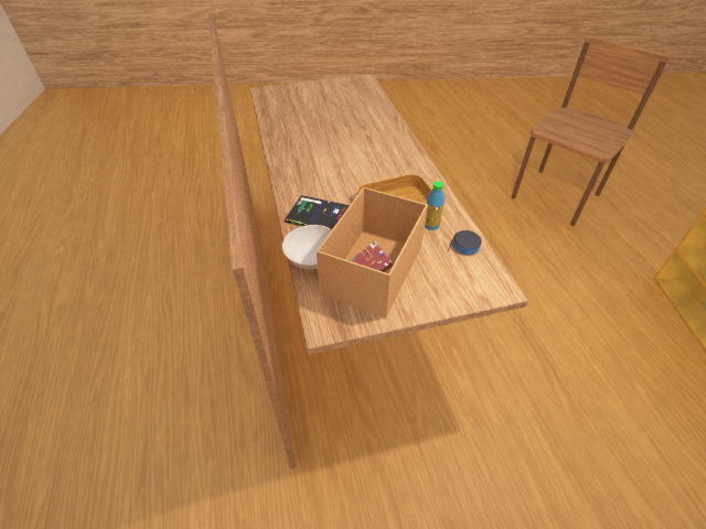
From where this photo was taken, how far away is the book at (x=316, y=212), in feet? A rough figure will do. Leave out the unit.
5
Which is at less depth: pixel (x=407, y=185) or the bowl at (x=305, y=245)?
bowl at (x=305, y=245)
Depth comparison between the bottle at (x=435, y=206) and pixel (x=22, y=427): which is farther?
pixel (x=22, y=427)
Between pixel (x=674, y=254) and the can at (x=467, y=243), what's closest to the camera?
can at (x=467, y=243)
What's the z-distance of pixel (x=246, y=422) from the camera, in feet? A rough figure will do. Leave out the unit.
6
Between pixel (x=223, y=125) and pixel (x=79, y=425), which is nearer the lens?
pixel (x=223, y=125)
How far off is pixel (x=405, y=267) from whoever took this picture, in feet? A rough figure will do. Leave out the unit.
4
